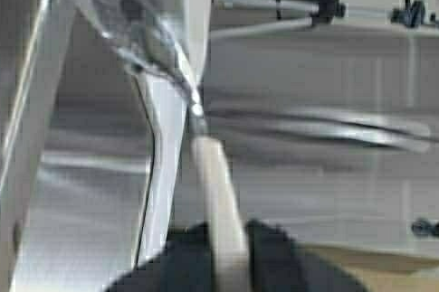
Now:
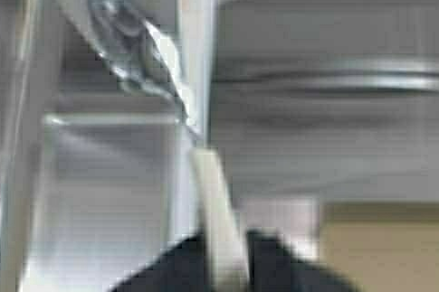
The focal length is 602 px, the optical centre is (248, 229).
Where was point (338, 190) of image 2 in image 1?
[297, 232]
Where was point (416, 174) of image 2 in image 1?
[375, 226]
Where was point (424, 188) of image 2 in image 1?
[380, 240]
